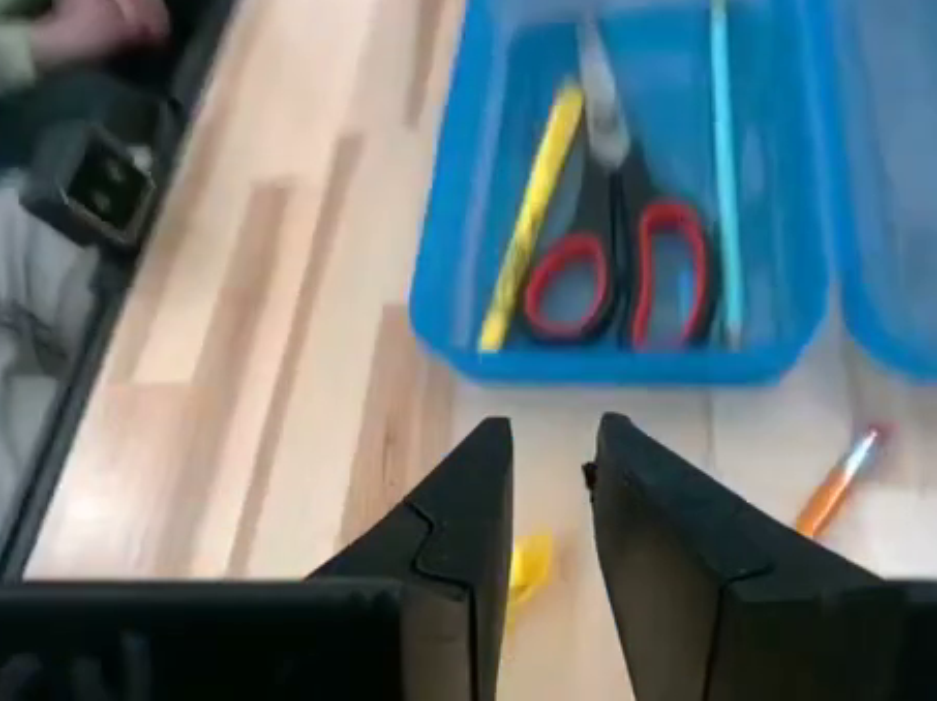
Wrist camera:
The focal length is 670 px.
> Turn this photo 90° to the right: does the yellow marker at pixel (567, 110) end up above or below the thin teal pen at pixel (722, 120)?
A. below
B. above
B
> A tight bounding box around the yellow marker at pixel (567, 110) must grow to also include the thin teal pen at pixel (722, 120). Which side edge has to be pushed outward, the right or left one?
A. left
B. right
B
